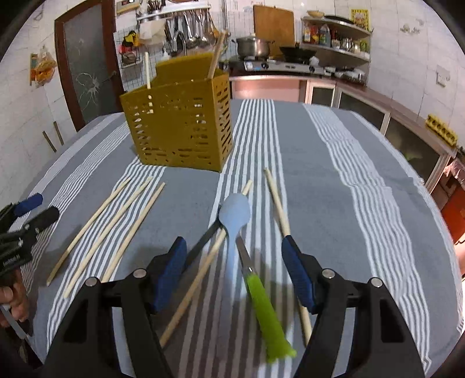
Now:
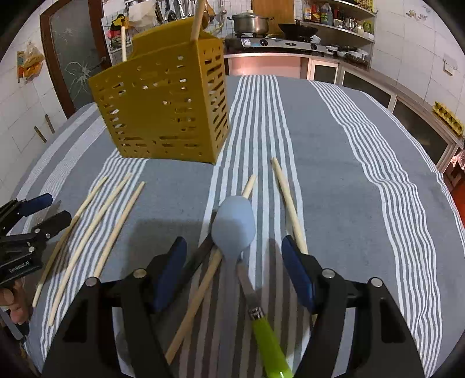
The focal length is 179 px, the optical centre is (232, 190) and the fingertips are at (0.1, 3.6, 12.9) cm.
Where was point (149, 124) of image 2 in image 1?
[170, 138]
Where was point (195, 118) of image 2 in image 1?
[207, 136]
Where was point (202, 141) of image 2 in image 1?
[212, 154]
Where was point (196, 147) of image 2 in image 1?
[206, 159]
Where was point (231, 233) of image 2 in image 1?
[233, 216]
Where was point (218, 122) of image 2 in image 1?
[224, 140]
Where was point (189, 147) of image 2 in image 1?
[201, 158]
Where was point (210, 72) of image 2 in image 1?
[220, 102]
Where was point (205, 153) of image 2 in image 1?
[214, 163]
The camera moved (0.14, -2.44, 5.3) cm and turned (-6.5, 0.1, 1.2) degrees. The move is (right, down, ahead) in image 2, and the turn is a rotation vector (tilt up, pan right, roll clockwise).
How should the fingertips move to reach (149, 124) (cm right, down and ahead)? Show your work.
Same point in image 1: (170, 138)
Lens distortion: too large to triangulate
Depth by eye ≈ 16.9 cm
Right of the camera ≈ -9.0 cm
Down from the camera ≈ -7.2 cm
Offset = (right, down, depth) − fingertips = (-9.0, -7.2, 16.9) − (0.1, 3.6, 12.9) = (-9.1, -10.8, 4.0) cm
Is that point where the fingertips would close? no
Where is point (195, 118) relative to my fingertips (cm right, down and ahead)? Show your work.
Same point in image 1: (207, 136)
Lens distortion: small
Without the rotation = (207, 136) rotated by (6.5, -0.1, -1.2) degrees = (204, 114)
Parallax in x = 204 − 195 = 9 px, too small to triangulate
Depth by eye ≈ 15.5 cm
Right of the camera ≈ -3.5 cm
Down from the camera ≈ -6.7 cm
Offset = (right, down, depth) − fingertips = (-3.5, -6.7, 15.5) − (0.1, 3.6, 12.9) = (-3.6, -10.3, 2.6) cm
Is that point where the fingertips would close? no
